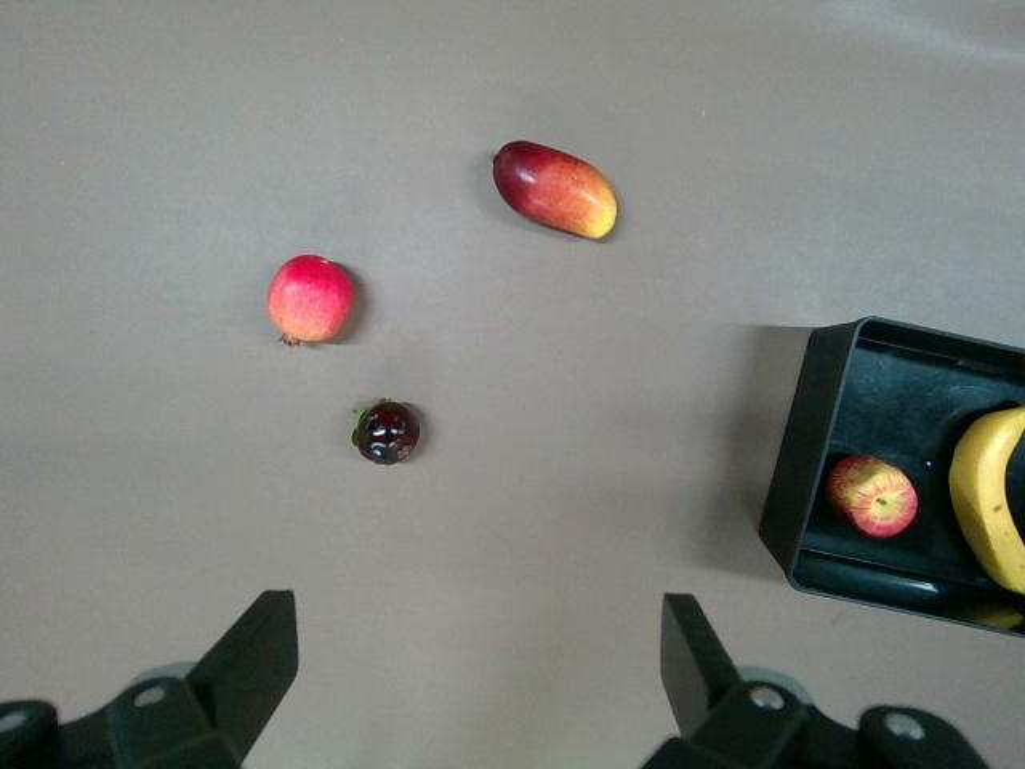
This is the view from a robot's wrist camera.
Q1. Let me check the distance from the small apple located at 870,492 to the oblong red-yellow fruit located at 546,185. Tell me briefly.
A1. The distance is about 0.404m.

Q2. Exceeds 0.033m in width: the oblong red-yellow fruit located at 546,185?
A2. Yes

Q3. How long is the oblong red-yellow fruit located at 546,185 in reality? Tell me briefly.
A3. It's 0.117m long.

